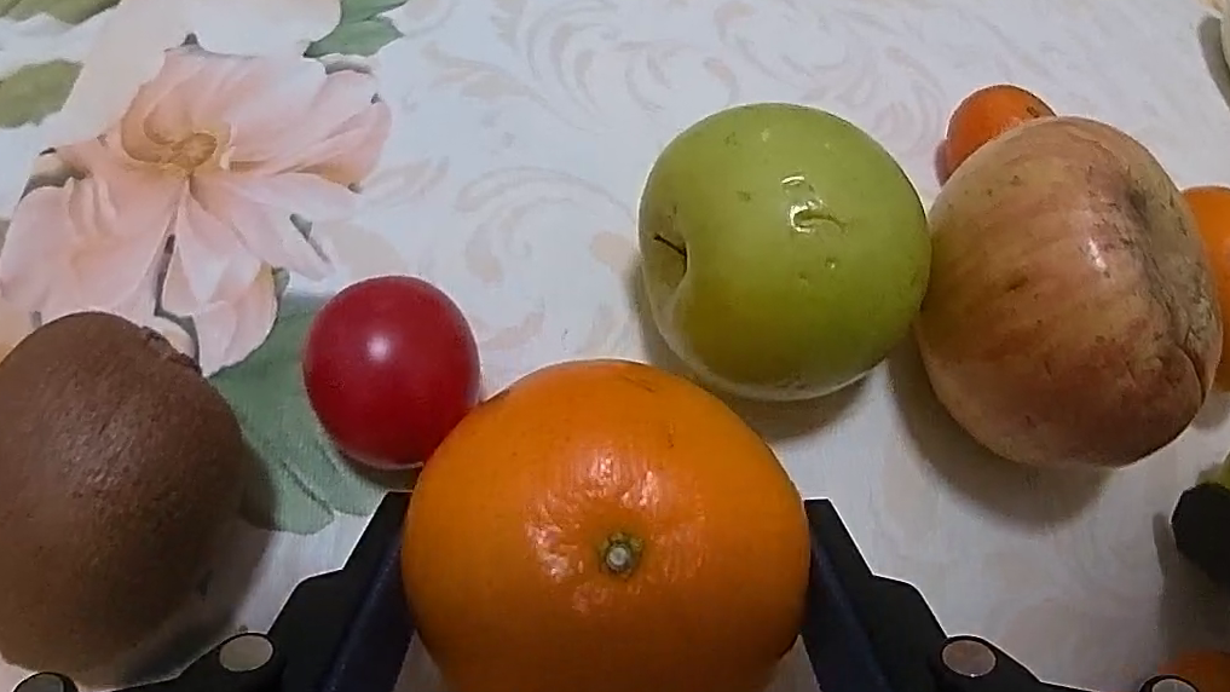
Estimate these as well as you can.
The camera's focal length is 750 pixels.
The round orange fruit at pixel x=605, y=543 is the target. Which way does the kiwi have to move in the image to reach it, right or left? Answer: right
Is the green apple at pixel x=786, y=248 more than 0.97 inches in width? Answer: yes
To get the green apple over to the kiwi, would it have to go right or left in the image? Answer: left
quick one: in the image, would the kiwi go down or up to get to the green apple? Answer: up
